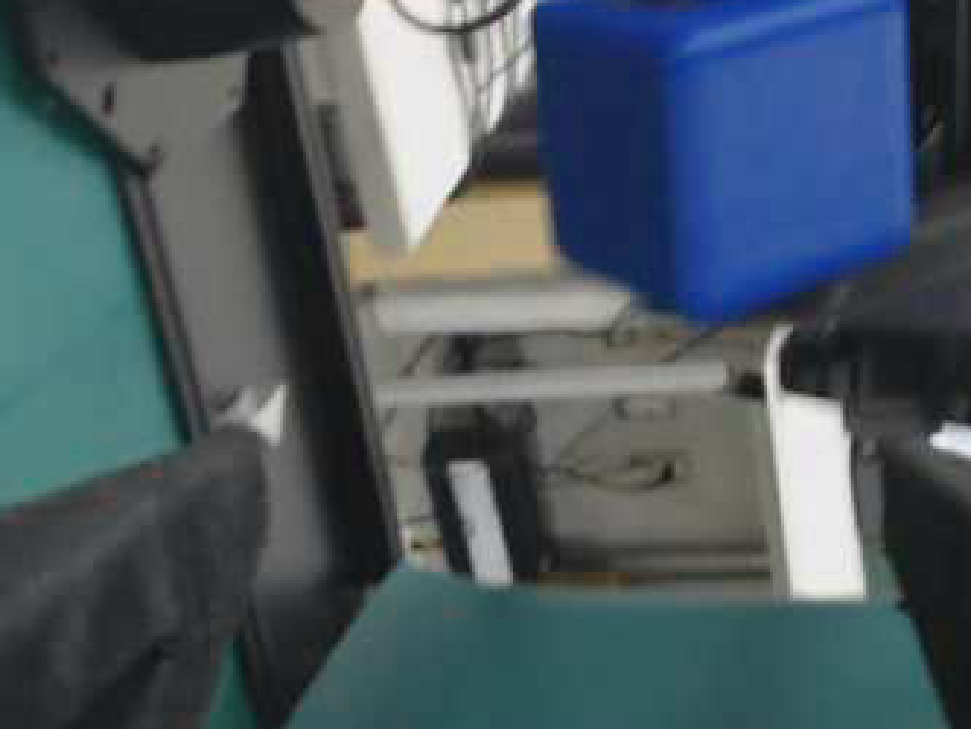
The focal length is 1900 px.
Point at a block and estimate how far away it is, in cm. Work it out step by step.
Pixel: (724, 129)
Edges: (540, 168), (909, 131)
Apparent size = √((909 - 540)² + (168 - 131)²) = 371 px
True size ≈ 5.4 cm
Depth = focal length × true size / apparent size = 1900 × 5.4 / 371 = 27.7 cm
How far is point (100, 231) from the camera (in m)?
0.69
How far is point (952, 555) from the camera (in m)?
0.14
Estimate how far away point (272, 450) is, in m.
0.81
